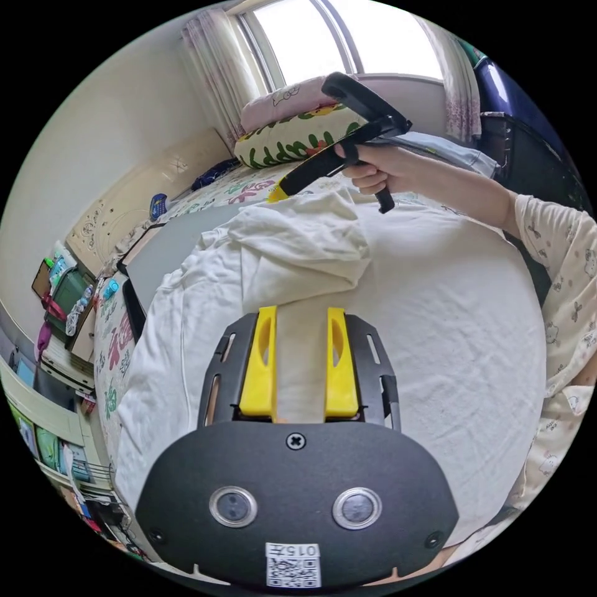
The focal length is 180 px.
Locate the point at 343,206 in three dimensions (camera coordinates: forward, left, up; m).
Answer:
(0.559, -0.155, 0.348)

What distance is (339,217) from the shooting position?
0.548m

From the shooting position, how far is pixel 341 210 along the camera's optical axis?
55.9 cm

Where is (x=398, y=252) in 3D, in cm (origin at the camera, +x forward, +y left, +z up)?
(41.3, -26.4, 13.7)

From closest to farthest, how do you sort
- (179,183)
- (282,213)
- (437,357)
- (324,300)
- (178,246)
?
(437,357) → (324,300) → (282,213) → (178,246) → (179,183)

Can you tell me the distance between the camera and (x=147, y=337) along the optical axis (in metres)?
0.499

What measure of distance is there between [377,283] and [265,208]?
57.2 cm

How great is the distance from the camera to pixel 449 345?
0.264 metres

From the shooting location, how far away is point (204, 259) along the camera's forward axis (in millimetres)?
625

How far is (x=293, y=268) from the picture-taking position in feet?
1.549

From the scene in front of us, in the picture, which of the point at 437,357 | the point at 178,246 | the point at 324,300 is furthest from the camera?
the point at 178,246

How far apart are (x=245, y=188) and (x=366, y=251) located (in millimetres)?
1275

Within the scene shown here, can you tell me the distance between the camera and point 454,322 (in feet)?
0.924

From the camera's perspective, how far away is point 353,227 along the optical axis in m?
0.503

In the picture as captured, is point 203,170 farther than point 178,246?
Yes

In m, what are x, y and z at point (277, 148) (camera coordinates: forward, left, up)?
(1.384, 0.235, 1.627)

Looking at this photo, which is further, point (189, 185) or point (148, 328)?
point (189, 185)

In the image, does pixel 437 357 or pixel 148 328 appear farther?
pixel 148 328

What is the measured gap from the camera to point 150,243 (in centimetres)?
139.4

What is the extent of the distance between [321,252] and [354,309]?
0.652 ft

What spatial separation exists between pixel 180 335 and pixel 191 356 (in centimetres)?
10.2

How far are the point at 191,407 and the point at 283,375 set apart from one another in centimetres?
25.4

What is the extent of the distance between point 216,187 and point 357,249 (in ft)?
7.406
